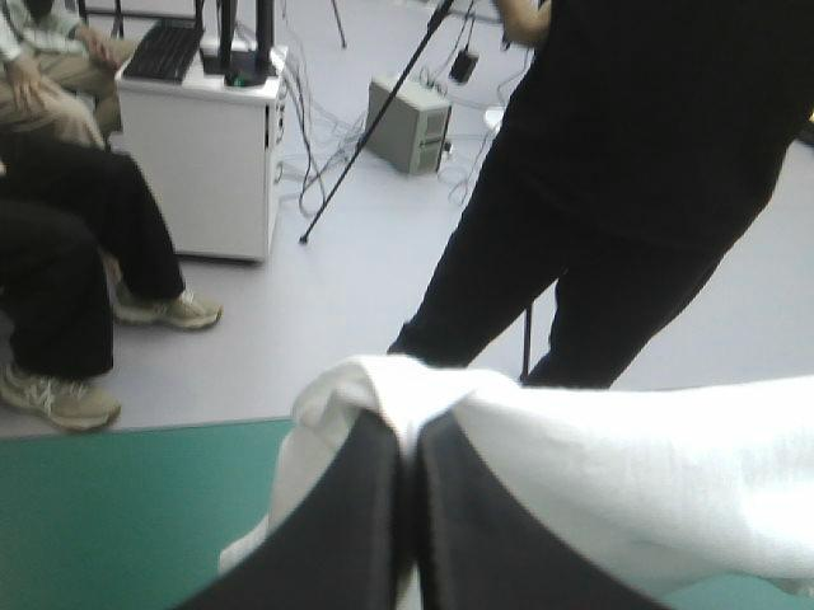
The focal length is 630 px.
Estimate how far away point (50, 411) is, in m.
1.432
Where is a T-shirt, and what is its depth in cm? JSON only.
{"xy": [654, 117], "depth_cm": 84.3}
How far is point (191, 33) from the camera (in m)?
1.982
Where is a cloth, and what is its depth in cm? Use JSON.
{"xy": [74, 200], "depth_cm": 133.7}
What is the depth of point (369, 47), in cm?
377.1
